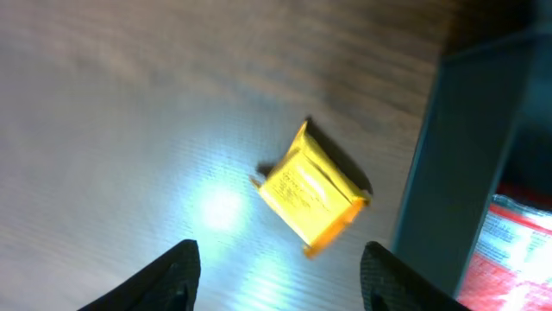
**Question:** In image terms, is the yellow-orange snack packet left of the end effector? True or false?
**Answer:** false

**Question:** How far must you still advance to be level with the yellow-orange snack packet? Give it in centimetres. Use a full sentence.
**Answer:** For the fingertips to be even with the yellow-orange snack packet, the arm must advance 8.8 cm.

